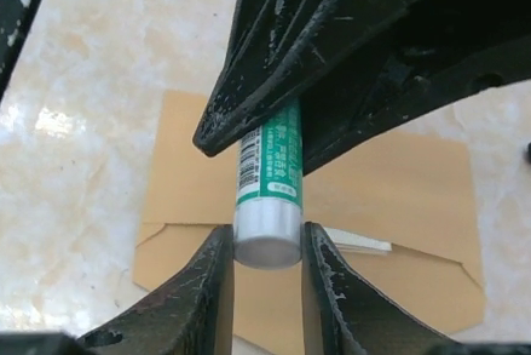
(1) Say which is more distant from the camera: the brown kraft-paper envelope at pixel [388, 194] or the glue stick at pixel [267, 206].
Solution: I'd go with the brown kraft-paper envelope.
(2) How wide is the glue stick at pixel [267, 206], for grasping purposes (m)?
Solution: Just about 0.017 meters.
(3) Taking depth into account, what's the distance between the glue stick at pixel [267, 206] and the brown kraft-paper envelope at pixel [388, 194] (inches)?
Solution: My estimate is 8.9 inches.
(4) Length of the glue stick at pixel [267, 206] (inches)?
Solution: Probably 1.7 inches.
